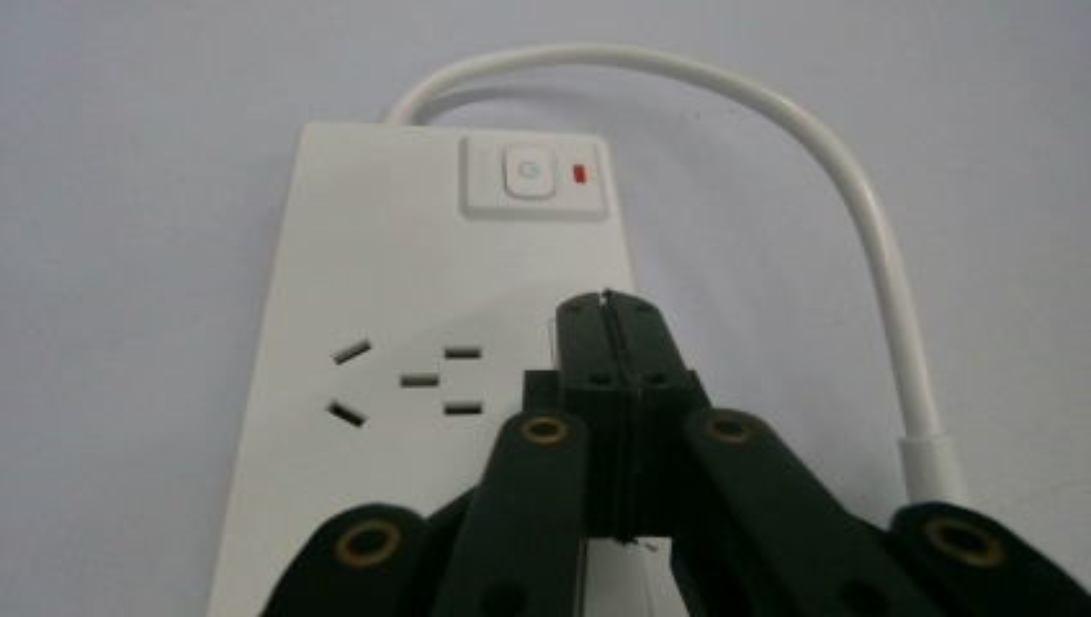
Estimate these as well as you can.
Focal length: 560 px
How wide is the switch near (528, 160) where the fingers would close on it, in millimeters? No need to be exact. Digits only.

13

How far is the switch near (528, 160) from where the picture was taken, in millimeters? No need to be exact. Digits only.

148

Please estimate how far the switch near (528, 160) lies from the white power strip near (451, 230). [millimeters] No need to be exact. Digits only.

30

